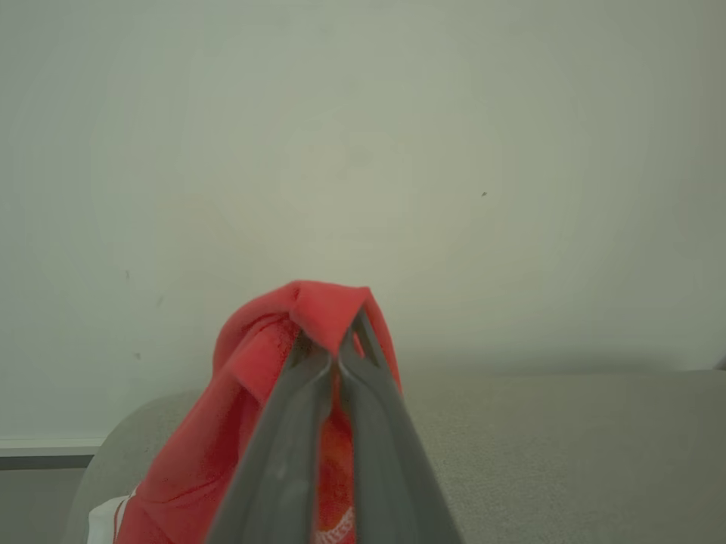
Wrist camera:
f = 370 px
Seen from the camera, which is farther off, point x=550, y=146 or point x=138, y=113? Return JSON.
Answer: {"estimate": "point x=550, y=146"}
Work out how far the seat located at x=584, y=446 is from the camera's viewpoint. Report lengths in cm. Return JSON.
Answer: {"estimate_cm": 33}
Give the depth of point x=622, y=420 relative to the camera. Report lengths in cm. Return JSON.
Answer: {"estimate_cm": 37}
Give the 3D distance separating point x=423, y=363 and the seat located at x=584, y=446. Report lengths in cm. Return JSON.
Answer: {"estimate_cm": 24}
